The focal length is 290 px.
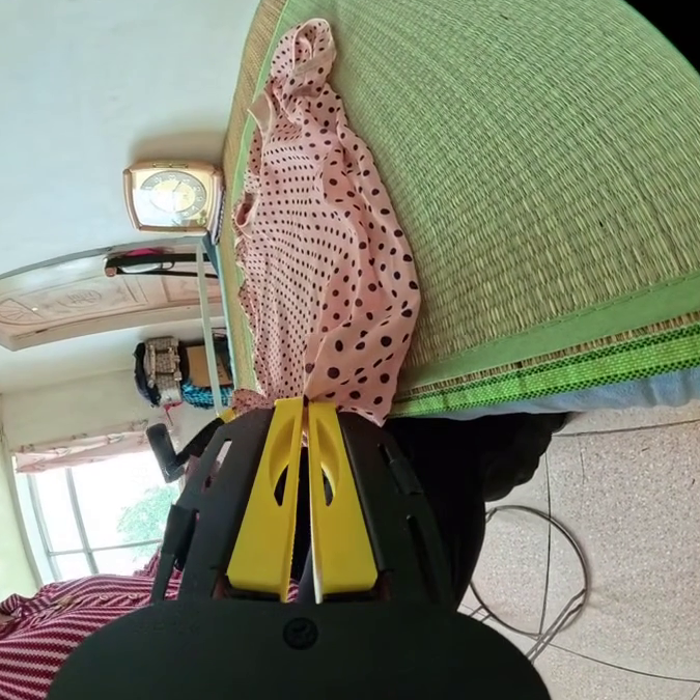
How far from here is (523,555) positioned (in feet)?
2.100

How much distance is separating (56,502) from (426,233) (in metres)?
4.177

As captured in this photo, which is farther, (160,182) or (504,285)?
(160,182)

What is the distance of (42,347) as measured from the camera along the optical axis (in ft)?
4.988

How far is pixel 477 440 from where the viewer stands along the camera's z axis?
1.011ft

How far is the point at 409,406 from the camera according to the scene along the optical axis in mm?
224

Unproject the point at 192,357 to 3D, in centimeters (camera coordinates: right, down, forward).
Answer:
(-140.8, 2.1, 237.3)

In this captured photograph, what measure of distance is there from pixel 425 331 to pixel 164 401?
105.90 inches

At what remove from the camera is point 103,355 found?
82.94 inches

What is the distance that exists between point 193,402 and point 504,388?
303.8 cm

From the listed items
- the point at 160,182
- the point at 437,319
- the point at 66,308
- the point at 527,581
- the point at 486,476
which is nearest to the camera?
the point at 437,319

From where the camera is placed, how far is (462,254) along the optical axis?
172mm

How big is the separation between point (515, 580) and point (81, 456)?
363.5 cm

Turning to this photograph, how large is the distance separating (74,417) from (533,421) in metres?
3.674

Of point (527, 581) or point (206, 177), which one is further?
point (206, 177)

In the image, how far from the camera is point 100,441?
216.3 centimetres

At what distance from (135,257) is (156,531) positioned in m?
3.006

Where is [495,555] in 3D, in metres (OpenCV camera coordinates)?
(0.495, 0.607, 0.715)

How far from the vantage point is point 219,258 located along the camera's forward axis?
1.193m

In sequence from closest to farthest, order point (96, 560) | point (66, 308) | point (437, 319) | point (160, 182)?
point (437, 319) < point (160, 182) < point (66, 308) < point (96, 560)

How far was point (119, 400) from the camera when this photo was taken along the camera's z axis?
242.9 cm

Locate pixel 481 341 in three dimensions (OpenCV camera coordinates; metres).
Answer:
(0.075, -0.007, 0.160)

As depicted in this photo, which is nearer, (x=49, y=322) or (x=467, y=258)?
(x=467, y=258)
